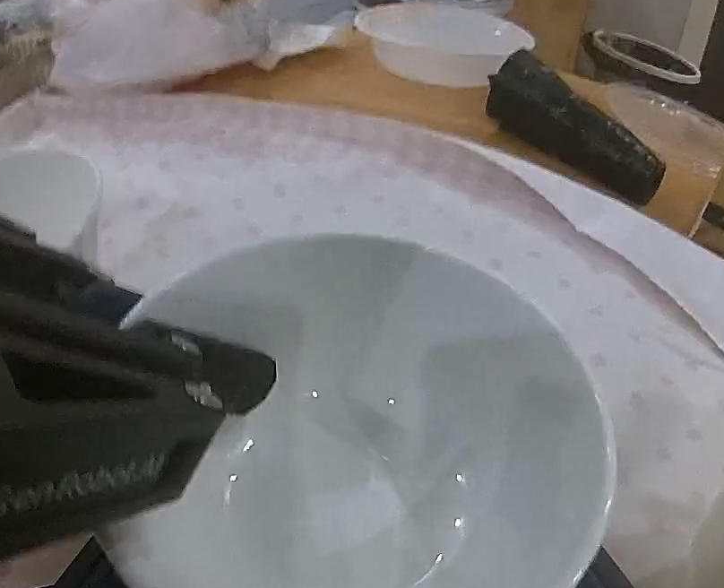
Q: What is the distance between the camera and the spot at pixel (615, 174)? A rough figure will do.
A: Around 12 inches
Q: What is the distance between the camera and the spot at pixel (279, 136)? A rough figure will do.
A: Around 13 inches
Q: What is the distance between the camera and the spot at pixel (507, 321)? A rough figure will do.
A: Around 6 inches
